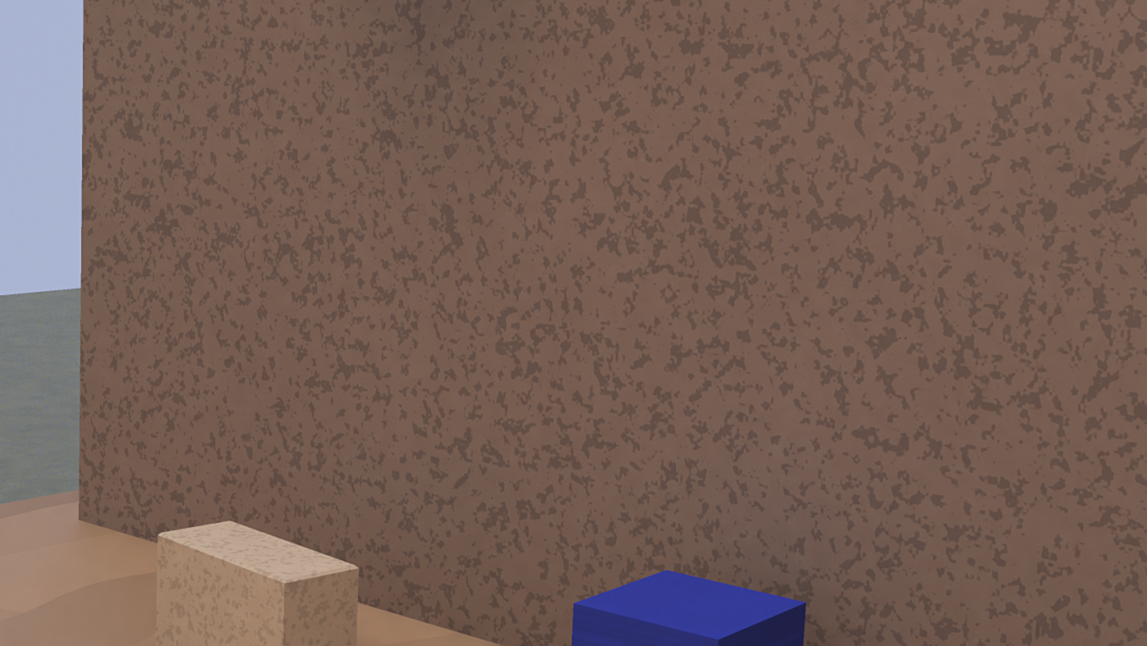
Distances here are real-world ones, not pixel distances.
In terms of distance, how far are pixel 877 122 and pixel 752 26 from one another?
1.80 inches

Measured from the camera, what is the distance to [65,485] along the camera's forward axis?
357.9 cm

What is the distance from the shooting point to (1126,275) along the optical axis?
1.624 ft

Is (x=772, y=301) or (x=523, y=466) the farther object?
(x=523, y=466)

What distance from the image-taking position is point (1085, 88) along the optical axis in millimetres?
497

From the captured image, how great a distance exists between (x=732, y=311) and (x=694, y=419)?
0.03m

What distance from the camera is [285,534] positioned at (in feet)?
2.25

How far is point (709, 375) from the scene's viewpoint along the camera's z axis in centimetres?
57.3

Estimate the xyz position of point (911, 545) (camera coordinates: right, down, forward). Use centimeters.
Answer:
(8.7, 5.7, 53.8)

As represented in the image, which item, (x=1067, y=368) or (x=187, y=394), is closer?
(x=1067, y=368)

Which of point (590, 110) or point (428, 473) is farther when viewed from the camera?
point (428, 473)

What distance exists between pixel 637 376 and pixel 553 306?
35 millimetres

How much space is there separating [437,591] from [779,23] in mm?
211

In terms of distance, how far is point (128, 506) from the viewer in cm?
73.3

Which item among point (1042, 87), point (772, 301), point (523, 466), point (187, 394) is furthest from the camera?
point (187, 394)

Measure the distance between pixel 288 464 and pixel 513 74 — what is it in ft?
0.52

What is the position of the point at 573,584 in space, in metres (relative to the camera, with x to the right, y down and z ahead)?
(0.000, 0.076, 0.610)

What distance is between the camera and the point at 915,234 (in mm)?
529

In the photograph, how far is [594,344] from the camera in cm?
59.7

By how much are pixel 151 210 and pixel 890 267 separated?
0.29 metres

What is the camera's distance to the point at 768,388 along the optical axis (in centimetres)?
56.1

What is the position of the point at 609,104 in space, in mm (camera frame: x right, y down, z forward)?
(10, -61, 585)

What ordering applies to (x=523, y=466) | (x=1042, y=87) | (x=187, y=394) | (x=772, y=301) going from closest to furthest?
(x=1042, y=87) → (x=772, y=301) → (x=523, y=466) → (x=187, y=394)
